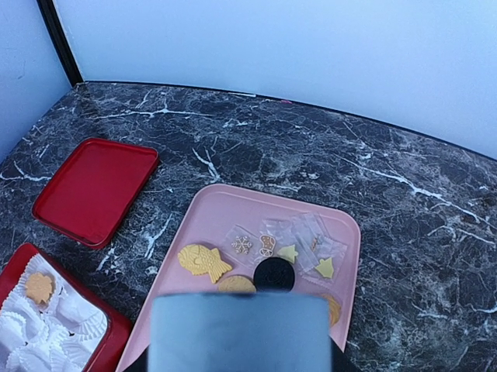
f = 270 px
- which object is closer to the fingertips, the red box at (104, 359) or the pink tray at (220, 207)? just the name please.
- the red box
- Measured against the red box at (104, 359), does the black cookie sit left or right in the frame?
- right
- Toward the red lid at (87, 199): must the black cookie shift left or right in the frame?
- left
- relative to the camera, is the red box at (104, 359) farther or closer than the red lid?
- closer
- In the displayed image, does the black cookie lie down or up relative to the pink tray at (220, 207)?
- down
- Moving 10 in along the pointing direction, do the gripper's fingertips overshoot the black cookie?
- yes
